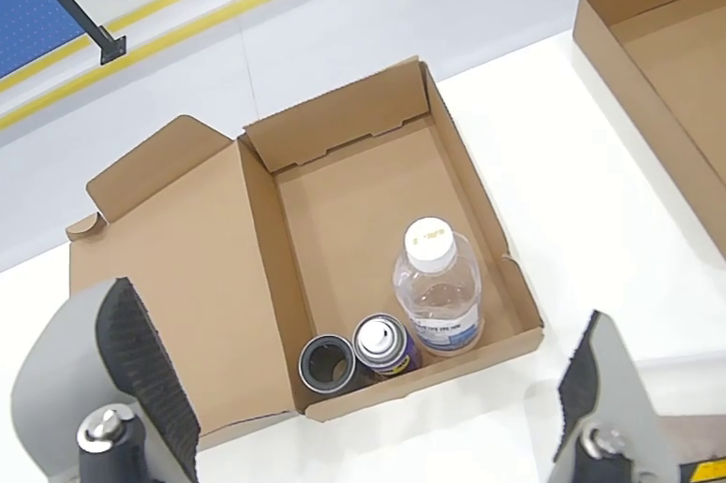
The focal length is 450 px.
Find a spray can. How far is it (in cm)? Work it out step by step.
Location: (385, 346)
Edge pixels: (359, 359), (408, 334)
Size in the image = sqrt((408 - 359)^2 + (359 - 334)^2) = 55 px
Physical size: about 4.1 cm
Depth = focal length * physical size / size in the image = 450 * 4.1 / 55 = 33.5 cm
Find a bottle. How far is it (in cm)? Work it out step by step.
Location: (438, 285)
Edge pixels: (395, 288), (481, 284)
Size in the image = sqrt((481 - 395)^2 + (288 - 284)^2) = 86 px
Physical size: about 5.9 cm
Depth = focal length * physical size / size in the image = 450 * 5.9 / 86 = 30.9 cm
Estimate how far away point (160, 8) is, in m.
2.051
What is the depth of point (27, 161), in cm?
194.4
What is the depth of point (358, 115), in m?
0.499
